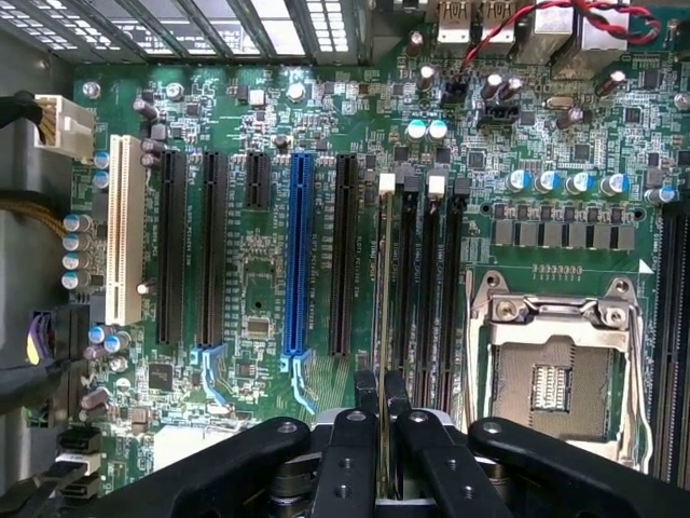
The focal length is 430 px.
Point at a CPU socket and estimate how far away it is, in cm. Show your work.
Pixel: (552, 377)
Endpoints: (466, 366), (641, 374)
Apparent size = sqrt((641 - 466)^2 + (374 - 366)^2) = 175 px
Real size ≈ 7.6 cm
Distance = focal length * real size / apparent size = 430 * 7.6 / 175 = 18.7 cm
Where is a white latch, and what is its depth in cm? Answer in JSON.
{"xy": [388, 183], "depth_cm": 17.6}
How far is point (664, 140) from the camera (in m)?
0.184
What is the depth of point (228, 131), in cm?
19.9
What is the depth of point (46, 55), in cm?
19.5
